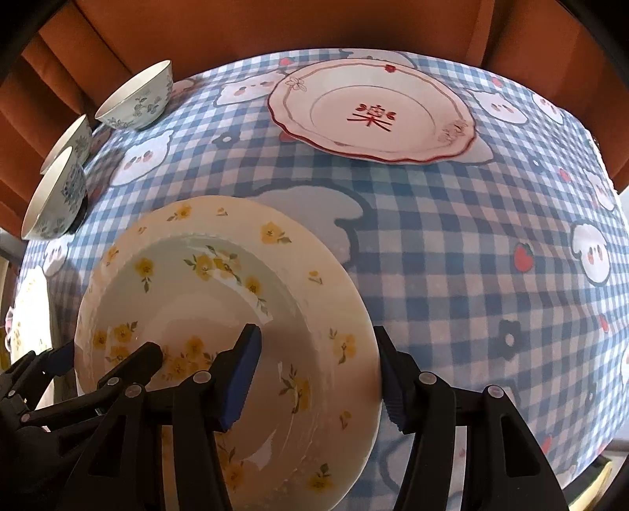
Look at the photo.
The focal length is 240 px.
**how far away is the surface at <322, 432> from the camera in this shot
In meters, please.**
0.083 m

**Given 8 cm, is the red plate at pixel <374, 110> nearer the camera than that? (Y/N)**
N

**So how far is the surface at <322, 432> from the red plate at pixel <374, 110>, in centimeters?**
24.7 cm

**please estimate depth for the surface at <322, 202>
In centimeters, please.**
16.4 cm

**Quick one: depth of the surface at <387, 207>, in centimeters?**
15.8 cm

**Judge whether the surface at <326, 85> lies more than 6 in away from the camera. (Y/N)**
Y

